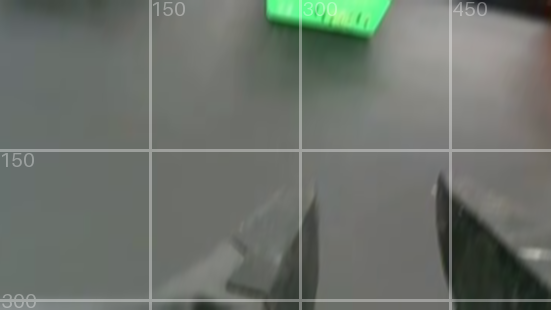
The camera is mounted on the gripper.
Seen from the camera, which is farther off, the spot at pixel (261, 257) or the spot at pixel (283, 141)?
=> the spot at pixel (283, 141)
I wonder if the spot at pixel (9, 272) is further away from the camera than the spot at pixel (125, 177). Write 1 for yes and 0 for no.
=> 0
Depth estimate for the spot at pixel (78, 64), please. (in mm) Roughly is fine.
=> 320 mm
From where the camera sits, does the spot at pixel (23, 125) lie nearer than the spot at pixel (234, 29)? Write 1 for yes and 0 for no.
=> 1
